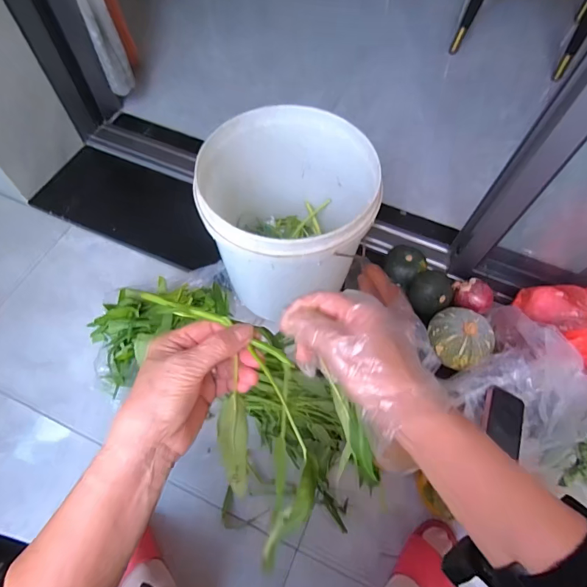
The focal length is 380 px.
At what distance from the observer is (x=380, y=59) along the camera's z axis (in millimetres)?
1442

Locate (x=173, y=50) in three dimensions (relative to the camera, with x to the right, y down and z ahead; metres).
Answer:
(-0.413, -0.837, 1.323)

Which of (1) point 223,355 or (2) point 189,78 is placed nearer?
(1) point 223,355

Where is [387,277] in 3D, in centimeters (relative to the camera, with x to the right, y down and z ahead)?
(20.7, -3.4, 84.2)

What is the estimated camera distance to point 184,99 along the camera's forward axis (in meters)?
1.196

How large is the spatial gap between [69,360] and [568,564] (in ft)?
2.866

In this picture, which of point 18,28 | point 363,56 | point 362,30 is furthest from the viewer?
point 362,30

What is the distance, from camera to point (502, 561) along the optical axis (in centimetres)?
25.0

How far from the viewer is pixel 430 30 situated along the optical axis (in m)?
1.548

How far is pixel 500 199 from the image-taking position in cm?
70.5

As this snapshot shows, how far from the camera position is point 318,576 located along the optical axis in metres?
0.662

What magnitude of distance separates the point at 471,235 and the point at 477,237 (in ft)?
0.047

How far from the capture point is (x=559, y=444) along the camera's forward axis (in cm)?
61.2

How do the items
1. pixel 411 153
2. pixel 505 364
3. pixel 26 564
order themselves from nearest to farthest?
pixel 26 564, pixel 505 364, pixel 411 153

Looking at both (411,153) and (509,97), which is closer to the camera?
(411,153)

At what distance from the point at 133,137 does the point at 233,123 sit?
606 mm

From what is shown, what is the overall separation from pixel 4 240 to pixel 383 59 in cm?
136.9

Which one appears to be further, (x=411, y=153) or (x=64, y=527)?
(x=411, y=153)

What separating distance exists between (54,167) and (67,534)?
1031mm

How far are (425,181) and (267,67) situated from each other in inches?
28.82

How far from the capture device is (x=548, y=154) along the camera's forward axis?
585mm

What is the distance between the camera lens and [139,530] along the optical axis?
0.888 ft

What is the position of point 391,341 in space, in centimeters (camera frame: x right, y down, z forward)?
(6.9, 3.4, 26.9)
